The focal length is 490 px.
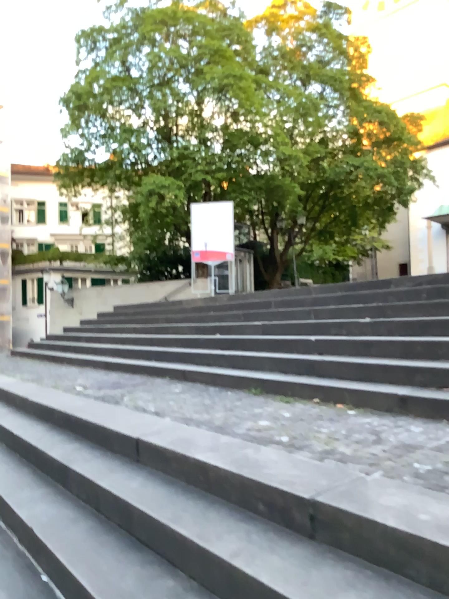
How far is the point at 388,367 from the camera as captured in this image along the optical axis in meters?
3.69

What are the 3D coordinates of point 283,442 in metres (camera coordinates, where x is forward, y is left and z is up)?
(2.38, -0.29, -0.72)

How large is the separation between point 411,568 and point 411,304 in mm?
3202

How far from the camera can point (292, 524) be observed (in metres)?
1.83

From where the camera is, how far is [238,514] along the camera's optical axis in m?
2.03

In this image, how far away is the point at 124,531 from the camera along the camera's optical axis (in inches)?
91.1

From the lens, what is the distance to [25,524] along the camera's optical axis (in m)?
2.41

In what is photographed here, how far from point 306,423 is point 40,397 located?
234 centimetres

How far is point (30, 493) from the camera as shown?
2619 mm

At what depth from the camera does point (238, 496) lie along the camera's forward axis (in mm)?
2082

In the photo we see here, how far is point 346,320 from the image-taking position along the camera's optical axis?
4715 millimetres

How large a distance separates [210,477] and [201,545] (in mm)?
412

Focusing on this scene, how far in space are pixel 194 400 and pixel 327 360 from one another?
1276 millimetres

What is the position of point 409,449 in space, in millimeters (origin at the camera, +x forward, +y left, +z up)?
(2352, -884, -744)

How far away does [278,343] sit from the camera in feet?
16.2

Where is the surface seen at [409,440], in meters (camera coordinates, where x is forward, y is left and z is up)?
(2.53, -0.95, -0.75)

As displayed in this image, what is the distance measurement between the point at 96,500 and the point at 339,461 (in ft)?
4.05
